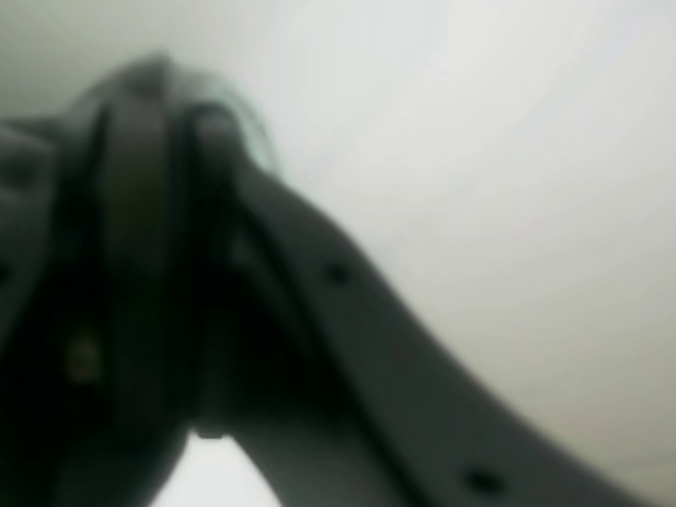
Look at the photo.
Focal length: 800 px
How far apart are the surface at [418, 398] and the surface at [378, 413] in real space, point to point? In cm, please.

0.4 centimeters

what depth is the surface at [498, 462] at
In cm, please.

6.5 centimeters

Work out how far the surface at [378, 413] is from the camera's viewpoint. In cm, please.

6.8 centimeters

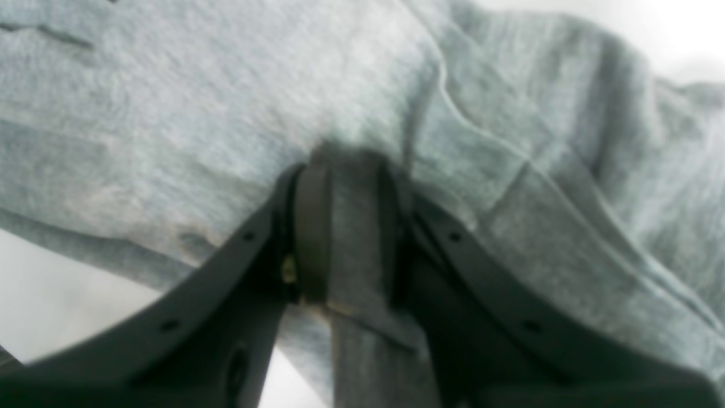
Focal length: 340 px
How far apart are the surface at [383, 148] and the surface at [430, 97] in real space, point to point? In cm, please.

2.2 centimeters

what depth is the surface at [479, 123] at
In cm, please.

10.7 centimeters

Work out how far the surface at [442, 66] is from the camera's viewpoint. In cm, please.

10.6 centimeters

